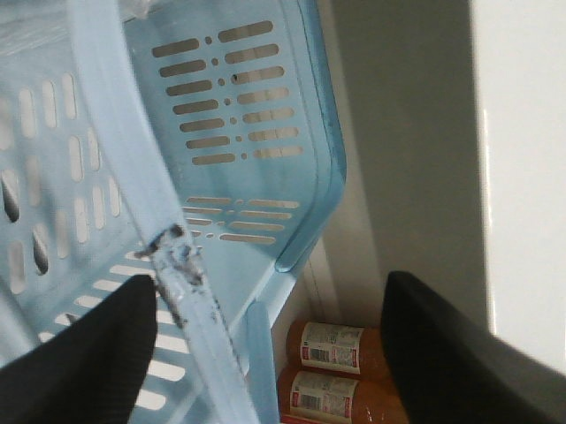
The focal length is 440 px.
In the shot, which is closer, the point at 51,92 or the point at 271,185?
the point at 51,92

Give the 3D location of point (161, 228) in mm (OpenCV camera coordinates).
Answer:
(-29, 9, 115)

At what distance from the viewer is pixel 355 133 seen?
54.5 centimetres

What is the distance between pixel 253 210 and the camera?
361 millimetres

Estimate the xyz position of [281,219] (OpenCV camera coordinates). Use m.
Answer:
(0.007, 0.020, 0.341)

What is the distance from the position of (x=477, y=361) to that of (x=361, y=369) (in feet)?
1.73

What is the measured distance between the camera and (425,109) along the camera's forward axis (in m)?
0.50

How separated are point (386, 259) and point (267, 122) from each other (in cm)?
33.9

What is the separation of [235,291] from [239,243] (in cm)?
5.6

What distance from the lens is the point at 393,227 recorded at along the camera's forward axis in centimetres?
58.7

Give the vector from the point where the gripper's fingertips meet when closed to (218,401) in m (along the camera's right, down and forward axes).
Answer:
(-0.017, 0.036, 0.018)

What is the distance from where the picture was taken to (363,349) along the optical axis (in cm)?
57.1

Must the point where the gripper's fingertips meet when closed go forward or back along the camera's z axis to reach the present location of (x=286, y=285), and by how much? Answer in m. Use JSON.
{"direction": "forward", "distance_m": 0.158}

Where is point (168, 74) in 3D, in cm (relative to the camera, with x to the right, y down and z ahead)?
(-8.8, -10.1, 37.1)

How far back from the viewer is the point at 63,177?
1.032 feet

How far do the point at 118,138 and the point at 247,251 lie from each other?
21.0 centimetres

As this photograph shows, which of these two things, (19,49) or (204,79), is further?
(204,79)

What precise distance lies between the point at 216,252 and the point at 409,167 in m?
0.32

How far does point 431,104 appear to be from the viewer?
1.624 ft

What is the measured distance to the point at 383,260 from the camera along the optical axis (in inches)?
24.28

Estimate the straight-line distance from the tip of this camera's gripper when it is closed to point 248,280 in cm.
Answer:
16.3

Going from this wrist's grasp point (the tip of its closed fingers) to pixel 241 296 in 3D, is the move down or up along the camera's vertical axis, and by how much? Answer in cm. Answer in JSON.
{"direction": "down", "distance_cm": 3.3}

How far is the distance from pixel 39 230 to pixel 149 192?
22.3cm

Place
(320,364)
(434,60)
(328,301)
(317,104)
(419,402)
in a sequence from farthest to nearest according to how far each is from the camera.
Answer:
(328,301)
(320,364)
(434,60)
(317,104)
(419,402)

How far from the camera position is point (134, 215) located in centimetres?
11.1

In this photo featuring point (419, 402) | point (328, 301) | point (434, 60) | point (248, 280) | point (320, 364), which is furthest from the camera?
point (328, 301)

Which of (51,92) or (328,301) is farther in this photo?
(328,301)
